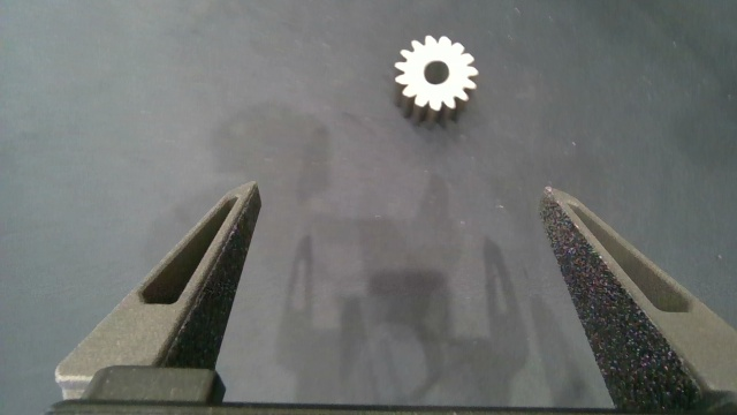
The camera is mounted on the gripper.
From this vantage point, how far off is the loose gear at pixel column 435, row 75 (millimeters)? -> 209 mm
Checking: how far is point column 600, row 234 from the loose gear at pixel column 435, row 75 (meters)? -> 0.137 m
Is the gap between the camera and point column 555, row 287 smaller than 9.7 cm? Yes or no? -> no
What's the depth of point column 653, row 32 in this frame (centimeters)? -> 23.1 cm
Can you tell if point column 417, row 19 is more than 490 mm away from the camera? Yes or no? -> no
